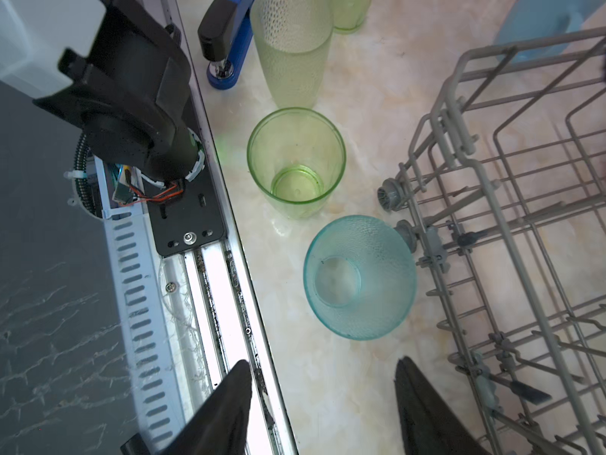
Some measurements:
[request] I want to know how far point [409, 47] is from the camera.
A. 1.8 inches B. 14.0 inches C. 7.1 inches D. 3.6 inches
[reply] B
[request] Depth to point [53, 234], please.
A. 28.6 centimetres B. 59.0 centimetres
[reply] A
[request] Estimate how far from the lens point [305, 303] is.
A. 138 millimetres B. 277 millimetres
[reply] B
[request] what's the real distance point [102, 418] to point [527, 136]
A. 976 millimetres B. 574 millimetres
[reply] B
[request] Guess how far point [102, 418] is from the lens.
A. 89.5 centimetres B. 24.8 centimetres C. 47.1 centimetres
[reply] B
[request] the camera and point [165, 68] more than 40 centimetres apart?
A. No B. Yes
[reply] A
